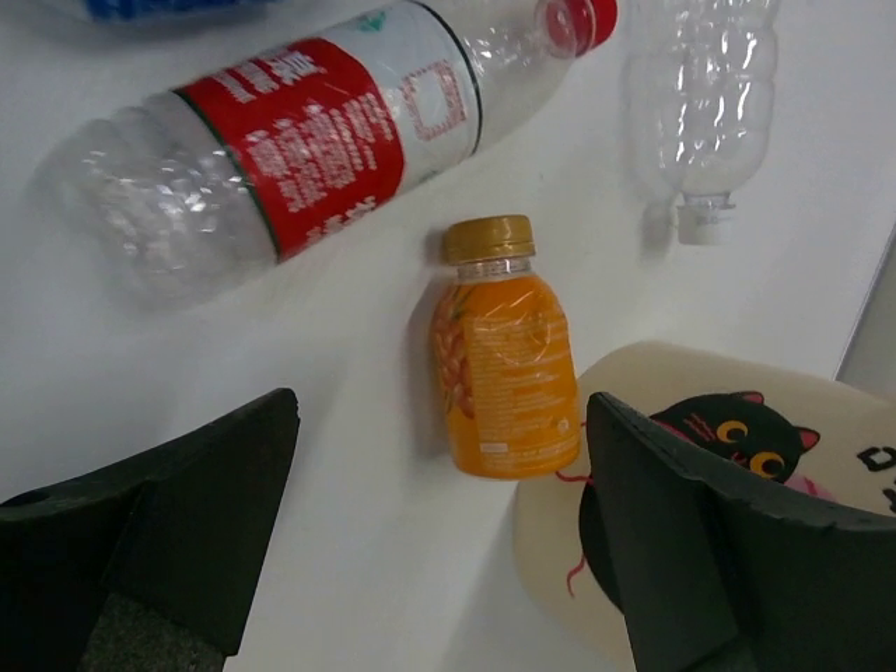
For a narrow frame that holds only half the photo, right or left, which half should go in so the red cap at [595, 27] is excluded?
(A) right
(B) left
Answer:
B
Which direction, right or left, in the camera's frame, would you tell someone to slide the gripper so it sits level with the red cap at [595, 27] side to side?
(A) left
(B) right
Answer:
B
